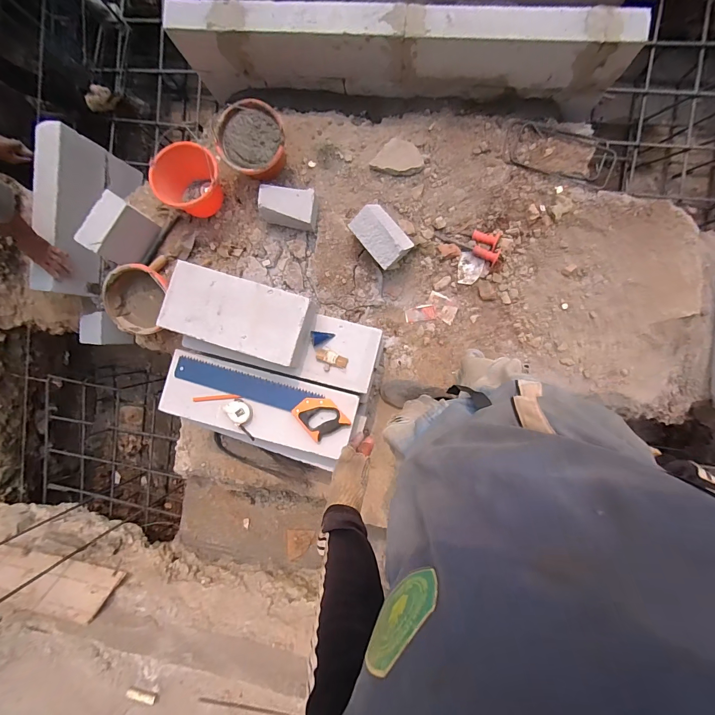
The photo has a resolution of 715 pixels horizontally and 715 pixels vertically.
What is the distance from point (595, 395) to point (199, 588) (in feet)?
5.735

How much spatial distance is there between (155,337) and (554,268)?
5.120 feet

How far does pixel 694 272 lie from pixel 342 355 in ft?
4.037

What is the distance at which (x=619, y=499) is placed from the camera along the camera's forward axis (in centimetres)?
22.1

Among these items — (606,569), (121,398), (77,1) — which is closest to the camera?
(606,569)

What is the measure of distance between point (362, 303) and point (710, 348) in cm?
134.5

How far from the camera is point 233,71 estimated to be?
1.413 m

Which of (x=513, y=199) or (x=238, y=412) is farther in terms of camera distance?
(x=513, y=199)

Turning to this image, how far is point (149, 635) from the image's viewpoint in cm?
133.3

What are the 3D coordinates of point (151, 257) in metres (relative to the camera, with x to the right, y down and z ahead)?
(-0.794, -0.384, 1.377)

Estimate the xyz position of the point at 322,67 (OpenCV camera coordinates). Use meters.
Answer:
(-0.130, -1.067, 1.315)

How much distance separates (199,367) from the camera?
111.2 cm

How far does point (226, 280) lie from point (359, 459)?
2.196ft

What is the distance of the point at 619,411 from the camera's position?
4.436ft

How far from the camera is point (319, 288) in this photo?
135.4cm

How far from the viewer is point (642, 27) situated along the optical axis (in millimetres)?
1036

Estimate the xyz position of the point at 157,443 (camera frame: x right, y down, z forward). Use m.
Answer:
(-1.268, 0.544, 2.271)

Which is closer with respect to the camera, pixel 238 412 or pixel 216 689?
pixel 238 412

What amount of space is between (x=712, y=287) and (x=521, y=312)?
31.09 inches

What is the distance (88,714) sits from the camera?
1.132 m

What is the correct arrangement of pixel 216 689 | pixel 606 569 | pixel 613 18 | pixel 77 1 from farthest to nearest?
1. pixel 77 1
2. pixel 216 689
3. pixel 613 18
4. pixel 606 569

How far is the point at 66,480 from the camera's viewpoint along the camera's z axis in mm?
2205

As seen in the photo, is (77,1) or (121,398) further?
(121,398)
